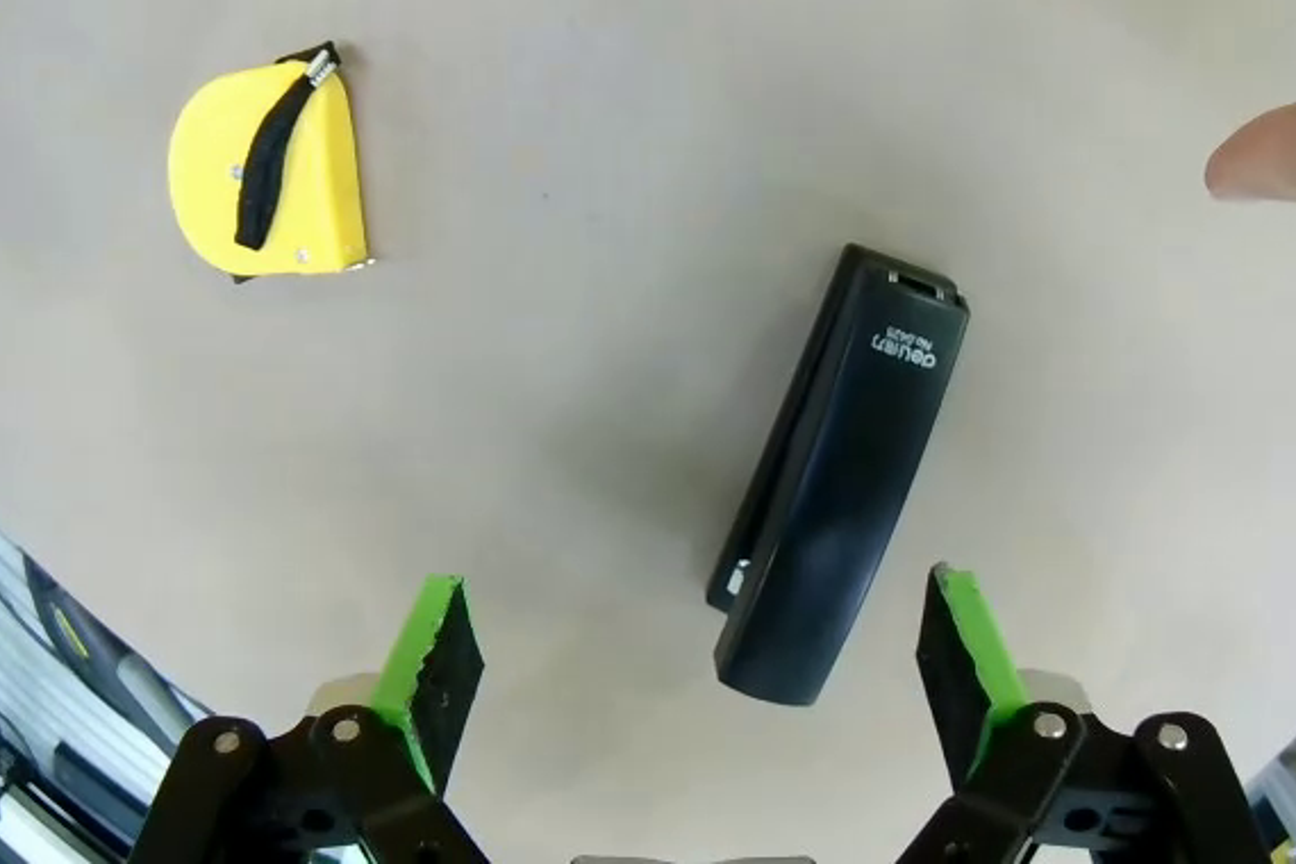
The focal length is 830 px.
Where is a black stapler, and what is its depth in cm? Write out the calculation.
Position in the image: (812, 528)
Opposite edges: (745, 693), (917, 269)
Size in the image = √((917 - 745)² + (693 - 269)²) = 458 px
Physical size ≈ 11.6 cm
Distance from the camera = focal length · physical size / size in the image = 830 · 11.6 / 458 = 21.0 cm
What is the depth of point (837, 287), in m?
0.215
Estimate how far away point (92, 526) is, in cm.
27.1
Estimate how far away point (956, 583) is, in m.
0.128
